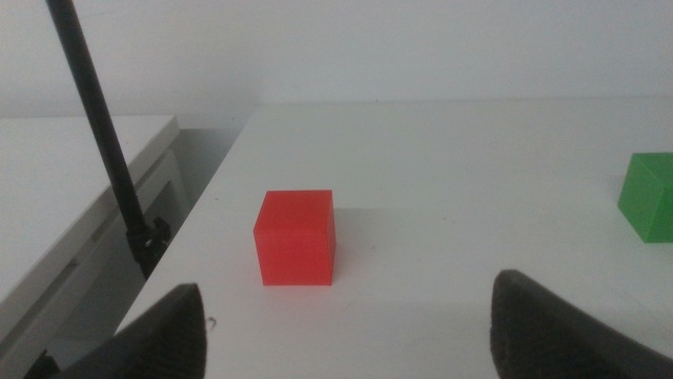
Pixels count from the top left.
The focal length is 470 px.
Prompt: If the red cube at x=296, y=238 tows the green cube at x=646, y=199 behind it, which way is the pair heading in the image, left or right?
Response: Left.

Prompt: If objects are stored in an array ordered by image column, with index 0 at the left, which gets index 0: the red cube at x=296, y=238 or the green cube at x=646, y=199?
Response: The red cube.

